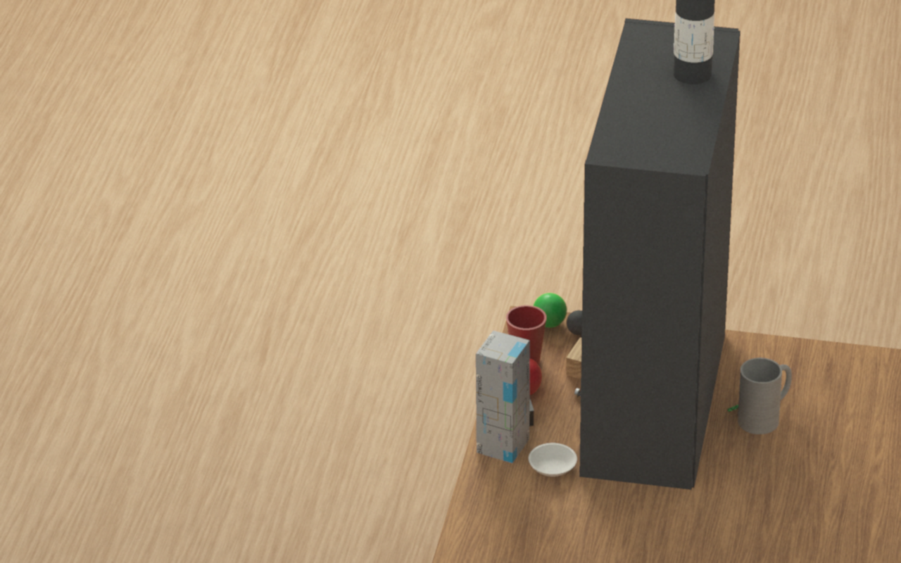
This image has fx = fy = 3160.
- Which sits closer to the camera, the cup at (528,327) or pixel (477,103), in this frame?
= cup at (528,327)
- Camera-to-bowl at (552,459) range? Give it in meters. Leave out the unit.
= 5.11
- What's the depth of pixel (861,68) in this frame? Give it in meters. Leave out the unit.
= 7.17
